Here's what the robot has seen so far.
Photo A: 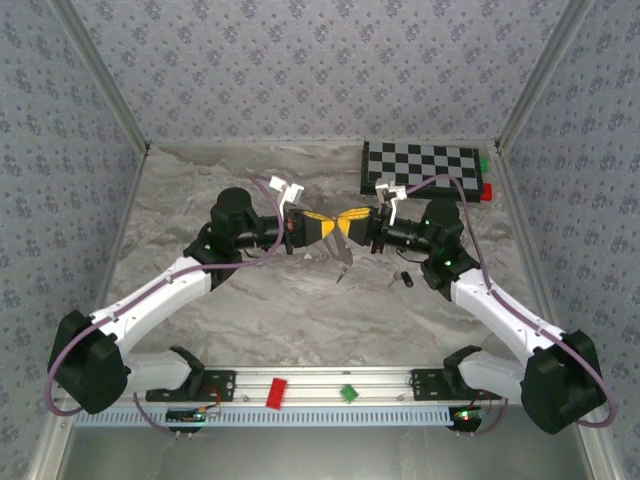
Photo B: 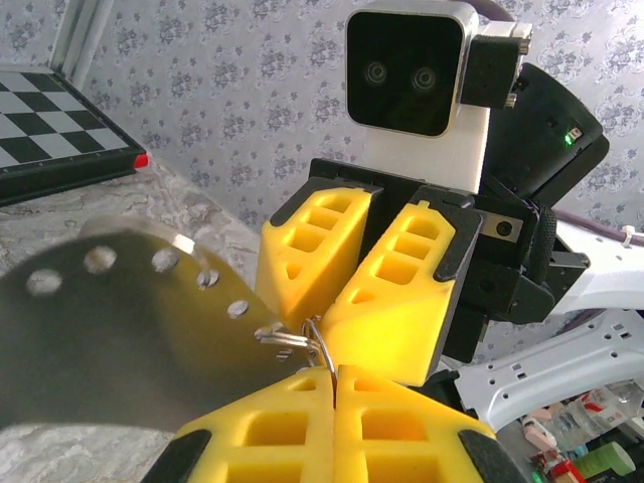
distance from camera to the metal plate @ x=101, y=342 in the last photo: 8.1cm
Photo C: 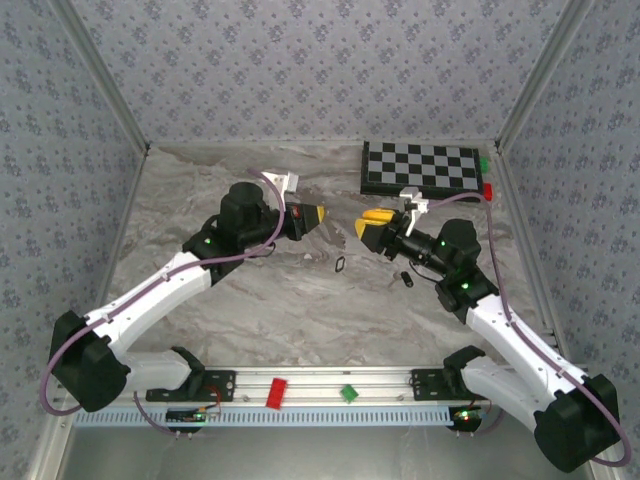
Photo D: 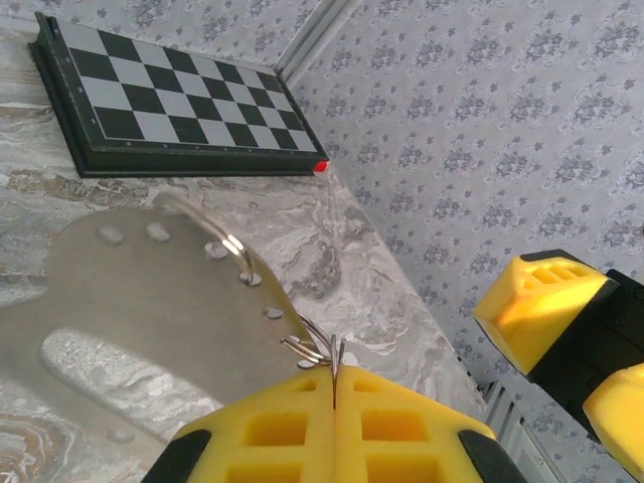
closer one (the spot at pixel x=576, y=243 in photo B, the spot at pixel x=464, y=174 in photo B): The spot at pixel x=464, y=174 in photo B
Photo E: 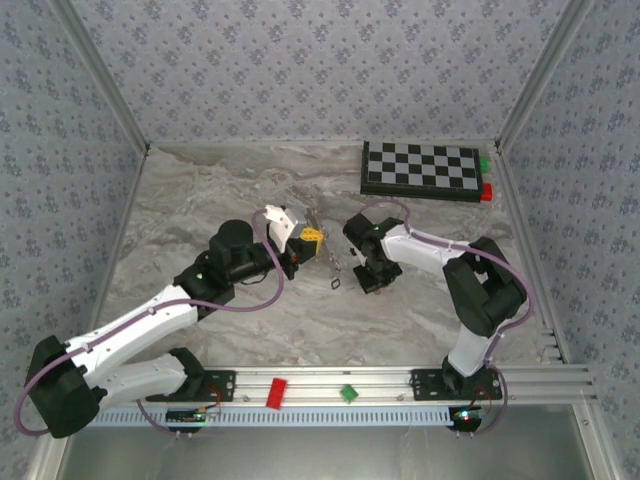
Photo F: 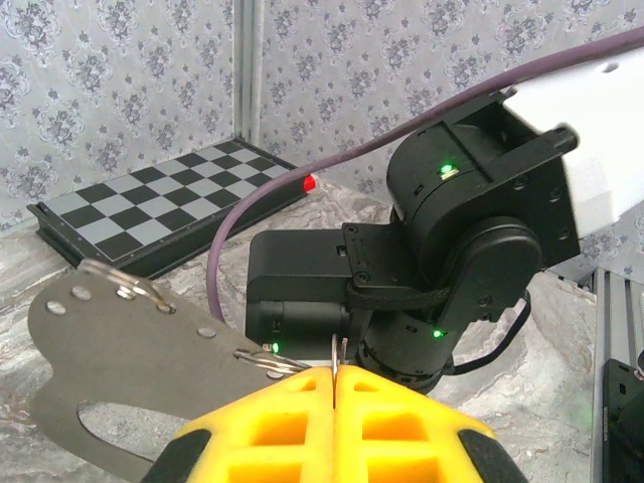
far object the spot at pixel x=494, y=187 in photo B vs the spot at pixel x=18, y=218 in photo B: The spot at pixel x=18, y=218 in photo B
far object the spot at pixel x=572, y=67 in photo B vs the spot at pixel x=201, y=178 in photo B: The spot at pixel x=201, y=178 in photo B
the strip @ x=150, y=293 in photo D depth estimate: 37.2cm
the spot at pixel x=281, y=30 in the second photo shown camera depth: 62.6cm
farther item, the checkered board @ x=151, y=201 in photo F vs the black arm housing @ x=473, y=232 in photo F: The checkered board
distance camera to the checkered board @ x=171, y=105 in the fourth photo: 46.3cm
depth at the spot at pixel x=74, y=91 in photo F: 55.0cm
